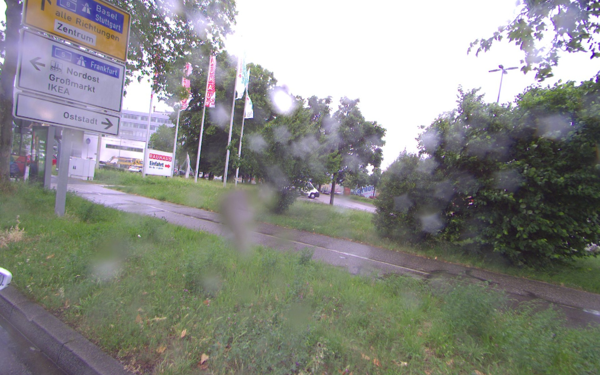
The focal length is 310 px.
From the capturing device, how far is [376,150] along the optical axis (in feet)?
69.4

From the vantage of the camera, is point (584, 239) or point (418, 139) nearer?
point (584, 239)

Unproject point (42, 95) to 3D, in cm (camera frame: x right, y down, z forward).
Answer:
(-536, -201, 640)

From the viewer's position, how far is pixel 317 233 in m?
10.2

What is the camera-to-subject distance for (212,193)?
1825 cm

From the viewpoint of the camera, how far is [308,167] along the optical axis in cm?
1279

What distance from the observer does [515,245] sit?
7.82 m

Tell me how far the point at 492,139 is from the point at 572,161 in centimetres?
173

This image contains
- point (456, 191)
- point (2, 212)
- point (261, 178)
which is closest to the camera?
point (2, 212)

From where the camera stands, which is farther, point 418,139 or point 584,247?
point 418,139

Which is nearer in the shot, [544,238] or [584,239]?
[584,239]

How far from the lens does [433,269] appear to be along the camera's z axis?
7.10 m

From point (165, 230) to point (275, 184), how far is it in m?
7.05

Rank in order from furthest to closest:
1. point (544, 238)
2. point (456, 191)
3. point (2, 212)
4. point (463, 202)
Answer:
point (463, 202)
point (456, 191)
point (544, 238)
point (2, 212)

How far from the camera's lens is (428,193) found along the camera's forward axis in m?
9.33

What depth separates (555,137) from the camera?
22.6ft

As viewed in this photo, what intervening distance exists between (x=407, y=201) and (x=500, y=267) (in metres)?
2.96

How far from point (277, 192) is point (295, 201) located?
871mm

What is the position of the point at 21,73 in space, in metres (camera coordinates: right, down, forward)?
(-5.52, -2.32, 6.09)

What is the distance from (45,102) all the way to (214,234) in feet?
14.8

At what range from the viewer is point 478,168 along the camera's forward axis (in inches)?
327

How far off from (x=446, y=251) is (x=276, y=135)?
312 inches

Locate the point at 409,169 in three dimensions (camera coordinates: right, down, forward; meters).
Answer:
(3.46, -0.81, 9.87)
